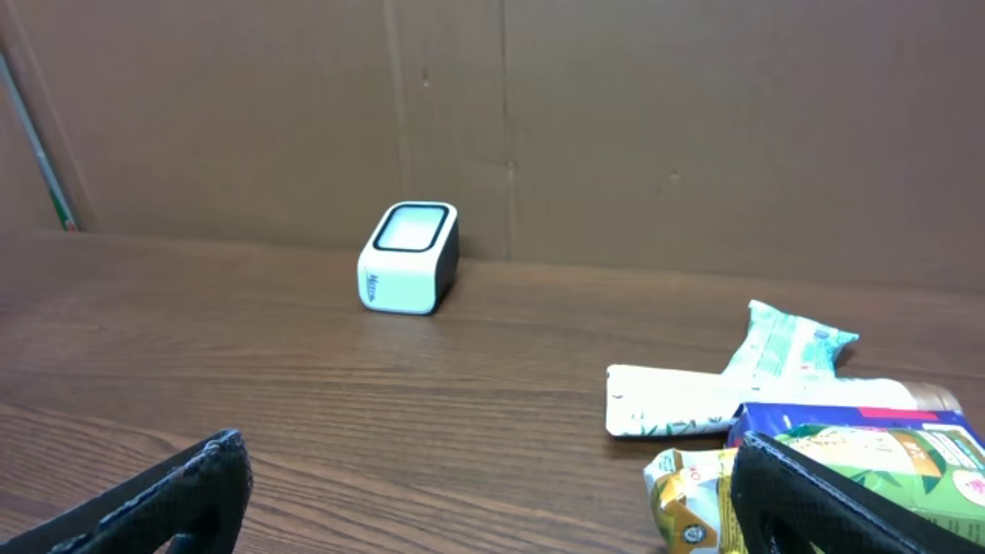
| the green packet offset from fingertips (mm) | right: 176, down: 85, forward: 82 |
